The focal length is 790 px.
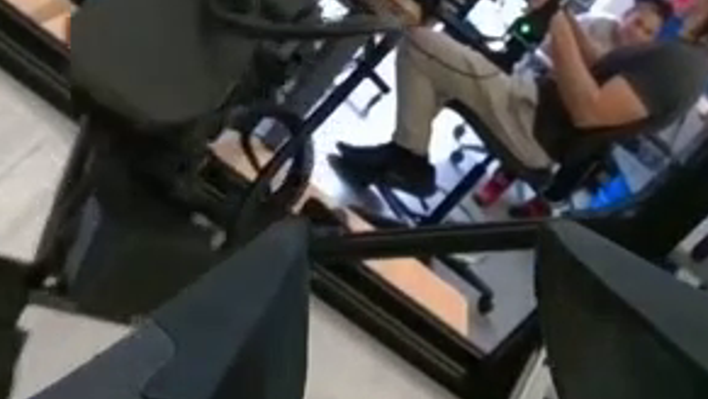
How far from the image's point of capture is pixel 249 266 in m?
0.090

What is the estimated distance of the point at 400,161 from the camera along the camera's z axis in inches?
103.03

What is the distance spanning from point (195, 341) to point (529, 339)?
684 mm

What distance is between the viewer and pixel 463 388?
770 mm

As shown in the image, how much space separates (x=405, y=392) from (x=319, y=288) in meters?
0.119

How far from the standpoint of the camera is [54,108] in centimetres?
66.7

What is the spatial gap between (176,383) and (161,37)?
240 millimetres

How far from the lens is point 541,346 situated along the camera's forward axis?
0.718 meters

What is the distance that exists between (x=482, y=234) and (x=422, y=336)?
142 millimetres

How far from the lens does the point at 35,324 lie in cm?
49.5

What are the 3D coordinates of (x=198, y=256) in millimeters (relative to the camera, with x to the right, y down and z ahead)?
(-61, 22, 310)

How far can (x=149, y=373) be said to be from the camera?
0.066m

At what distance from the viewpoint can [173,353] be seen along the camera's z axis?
6.9cm

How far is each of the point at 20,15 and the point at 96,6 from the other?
0.469 metres

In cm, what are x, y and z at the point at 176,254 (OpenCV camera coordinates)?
(-6.8, 2.0, 30.6)

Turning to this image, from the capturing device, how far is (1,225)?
0.533 meters

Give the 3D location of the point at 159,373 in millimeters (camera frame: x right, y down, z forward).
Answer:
(-16, 14, 66)

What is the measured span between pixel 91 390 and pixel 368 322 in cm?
69.6
